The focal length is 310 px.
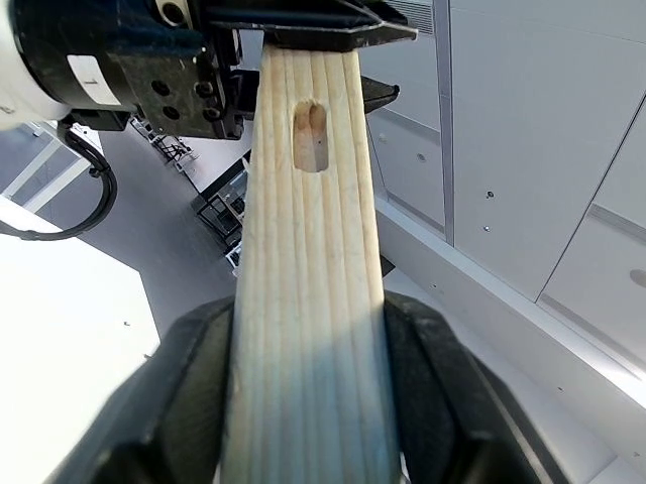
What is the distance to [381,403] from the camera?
7.3cm

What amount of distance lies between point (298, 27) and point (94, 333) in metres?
0.571

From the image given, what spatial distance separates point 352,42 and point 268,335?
108mm

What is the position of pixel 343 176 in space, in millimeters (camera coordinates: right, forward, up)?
(8, 98, 28)

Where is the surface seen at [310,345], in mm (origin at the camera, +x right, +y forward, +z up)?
(-2, 78, -21)

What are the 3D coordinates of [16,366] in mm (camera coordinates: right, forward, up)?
(-372, 369, -126)

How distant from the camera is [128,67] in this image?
106 millimetres

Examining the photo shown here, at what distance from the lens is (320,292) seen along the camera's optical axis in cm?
8.3

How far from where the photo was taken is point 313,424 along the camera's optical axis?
2.79 inches

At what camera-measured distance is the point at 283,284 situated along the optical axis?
0.276ft

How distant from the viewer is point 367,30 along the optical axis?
11.0 centimetres

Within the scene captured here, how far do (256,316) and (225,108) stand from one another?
0.094m

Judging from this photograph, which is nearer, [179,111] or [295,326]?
[295,326]

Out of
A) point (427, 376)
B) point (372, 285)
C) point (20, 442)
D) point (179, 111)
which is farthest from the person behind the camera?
point (20, 442)

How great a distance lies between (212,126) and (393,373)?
11.9 centimetres

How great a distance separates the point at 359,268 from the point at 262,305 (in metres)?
0.029

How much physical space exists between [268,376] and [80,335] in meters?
0.548

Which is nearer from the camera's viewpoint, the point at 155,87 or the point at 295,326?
the point at 295,326

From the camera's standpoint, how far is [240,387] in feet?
0.242

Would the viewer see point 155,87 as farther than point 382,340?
Yes

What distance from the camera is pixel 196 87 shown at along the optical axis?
0.114 meters

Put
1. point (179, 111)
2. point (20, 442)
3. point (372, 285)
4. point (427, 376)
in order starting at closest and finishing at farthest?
point (427, 376), point (372, 285), point (179, 111), point (20, 442)

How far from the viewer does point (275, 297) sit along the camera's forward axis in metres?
0.082
